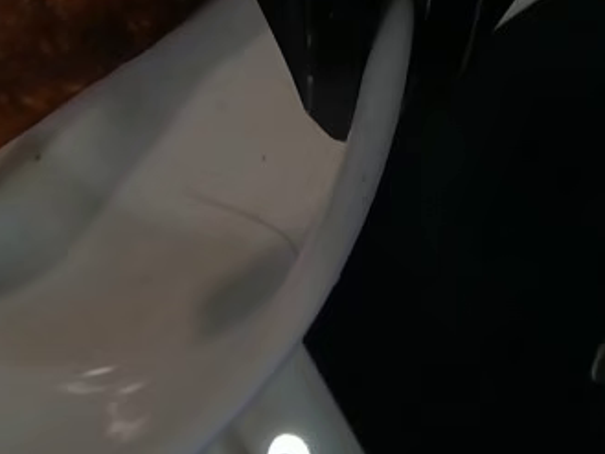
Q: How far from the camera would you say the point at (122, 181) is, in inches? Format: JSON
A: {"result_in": 6.0}
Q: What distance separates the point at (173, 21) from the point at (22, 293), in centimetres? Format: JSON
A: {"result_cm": 6.3}
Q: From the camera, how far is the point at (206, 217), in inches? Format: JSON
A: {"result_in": 5.6}
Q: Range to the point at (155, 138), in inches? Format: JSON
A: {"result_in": 5.9}
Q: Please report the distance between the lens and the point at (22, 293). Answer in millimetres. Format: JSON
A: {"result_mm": 153}
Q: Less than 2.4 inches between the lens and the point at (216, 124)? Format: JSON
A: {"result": false}
